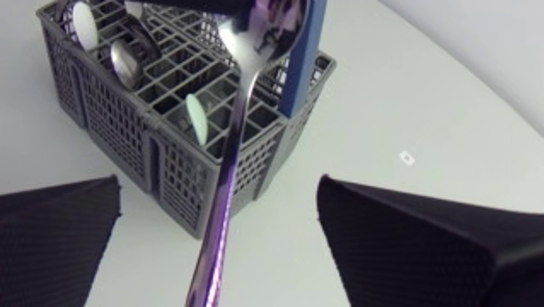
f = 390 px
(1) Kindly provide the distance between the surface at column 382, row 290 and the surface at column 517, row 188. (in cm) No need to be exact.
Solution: 47
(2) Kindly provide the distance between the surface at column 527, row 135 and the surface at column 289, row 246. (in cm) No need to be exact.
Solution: 43
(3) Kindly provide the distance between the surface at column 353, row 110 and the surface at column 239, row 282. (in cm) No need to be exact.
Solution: 25
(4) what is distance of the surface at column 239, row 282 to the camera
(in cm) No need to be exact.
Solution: 30
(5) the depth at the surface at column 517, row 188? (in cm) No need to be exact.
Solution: 44
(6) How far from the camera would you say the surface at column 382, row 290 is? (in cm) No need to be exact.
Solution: 8
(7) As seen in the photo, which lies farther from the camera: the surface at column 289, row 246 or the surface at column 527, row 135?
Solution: surface at column 527, row 135
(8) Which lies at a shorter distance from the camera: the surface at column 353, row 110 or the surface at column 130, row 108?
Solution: surface at column 130, row 108
